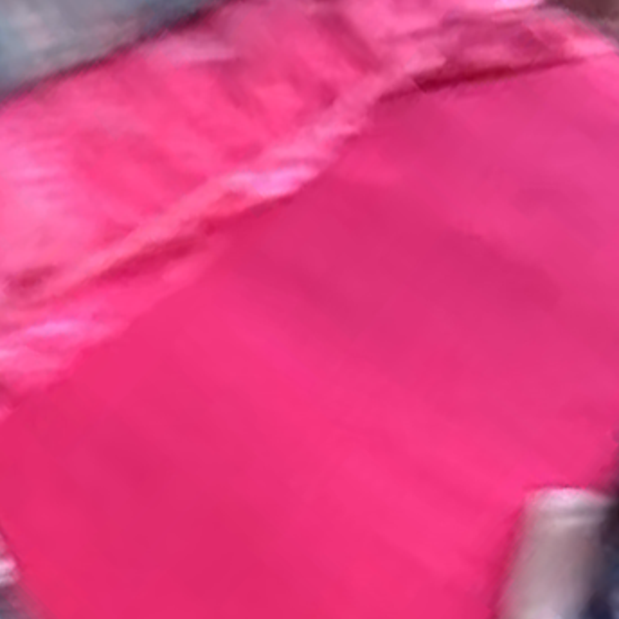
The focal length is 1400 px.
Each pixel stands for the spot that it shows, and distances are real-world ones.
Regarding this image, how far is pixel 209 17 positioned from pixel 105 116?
5.23 inches

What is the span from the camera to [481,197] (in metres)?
0.985

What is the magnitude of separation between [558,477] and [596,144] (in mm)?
375

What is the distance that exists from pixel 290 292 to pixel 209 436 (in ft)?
0.473

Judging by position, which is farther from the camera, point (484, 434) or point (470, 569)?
point (484, 434)

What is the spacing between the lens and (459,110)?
1091 mm

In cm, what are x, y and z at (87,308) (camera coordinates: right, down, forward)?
(-13.6, 0.0, 85.5)

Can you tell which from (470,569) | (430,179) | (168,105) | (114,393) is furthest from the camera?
(430,179)

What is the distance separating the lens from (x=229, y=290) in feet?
2.885

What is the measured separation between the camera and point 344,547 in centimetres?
72.0

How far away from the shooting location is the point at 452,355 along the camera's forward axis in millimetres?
857

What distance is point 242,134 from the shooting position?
93.8 cm

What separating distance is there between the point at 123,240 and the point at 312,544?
23.8 centimetres

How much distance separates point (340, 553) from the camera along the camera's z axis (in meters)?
0.718

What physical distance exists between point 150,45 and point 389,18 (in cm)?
19.1

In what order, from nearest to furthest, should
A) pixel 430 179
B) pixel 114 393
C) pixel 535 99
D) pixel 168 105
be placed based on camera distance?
pixel 114 393, pixel 168 105, pixel 430 179, pixel 535 99

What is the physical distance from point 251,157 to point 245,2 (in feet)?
0.377

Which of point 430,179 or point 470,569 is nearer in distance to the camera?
point 470,569

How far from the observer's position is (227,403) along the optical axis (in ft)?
2.627

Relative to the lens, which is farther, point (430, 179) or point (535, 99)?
point (535, 99)

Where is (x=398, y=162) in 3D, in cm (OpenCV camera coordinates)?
(6.4, -10.5, 100.7)

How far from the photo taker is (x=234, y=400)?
804mm

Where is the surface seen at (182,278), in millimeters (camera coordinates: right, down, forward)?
(-80, -20, 885)
